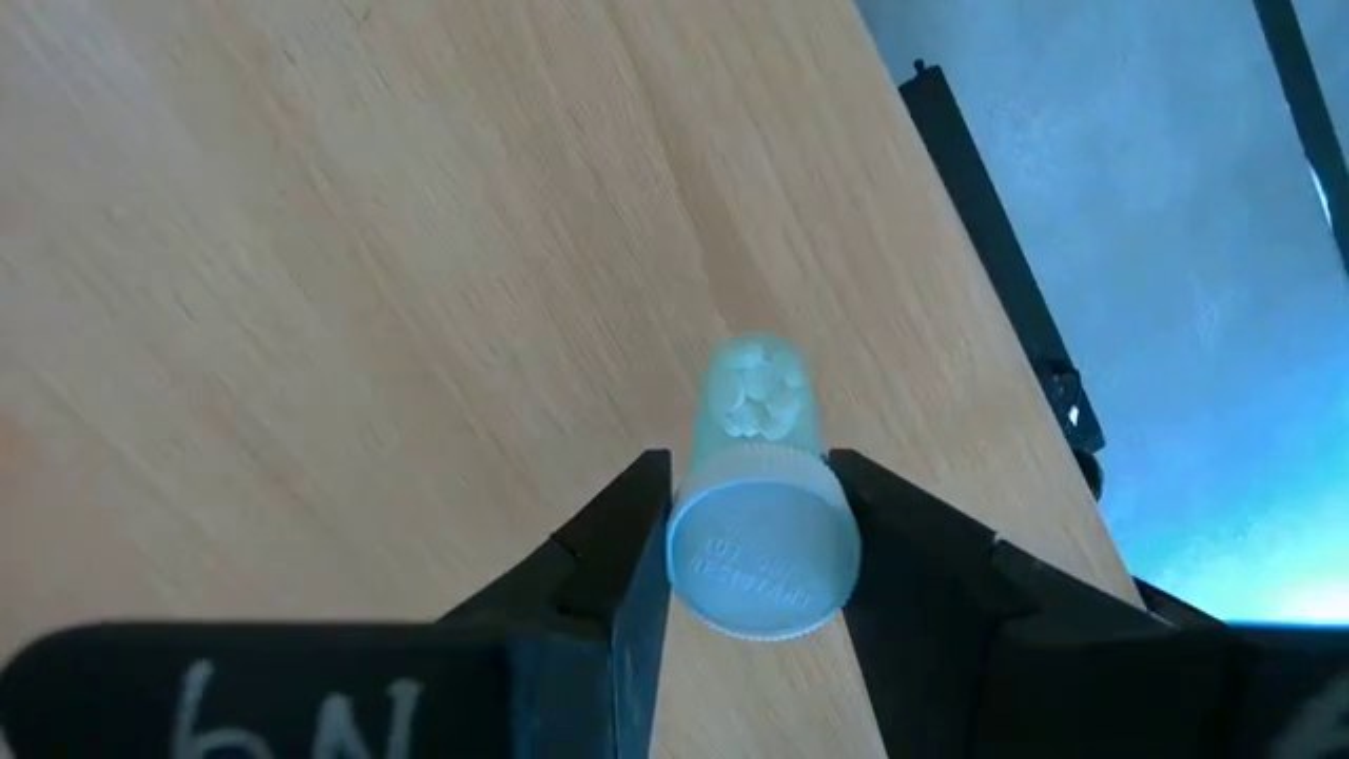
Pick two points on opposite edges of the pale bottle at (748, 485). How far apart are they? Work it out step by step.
Physical size: about 2.1 cm
Edge pixels: (688, 472), (850, 508)
Apparent size = sqrt((850 - 688)^2 + (508 - 472)^2) = 166 px
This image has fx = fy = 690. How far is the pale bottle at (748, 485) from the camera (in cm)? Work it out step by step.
Distance = focal length * physical size / apparent size = 690 * 2.1 / 166 = 8.7 cm
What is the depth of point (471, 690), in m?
0.035
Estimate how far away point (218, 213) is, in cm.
13.5
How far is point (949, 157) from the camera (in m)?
0.656
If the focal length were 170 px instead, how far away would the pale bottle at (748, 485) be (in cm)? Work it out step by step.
Distance = focal length * physical size / apparent size = 170 * 2.1 / 166 = 2.2 cm
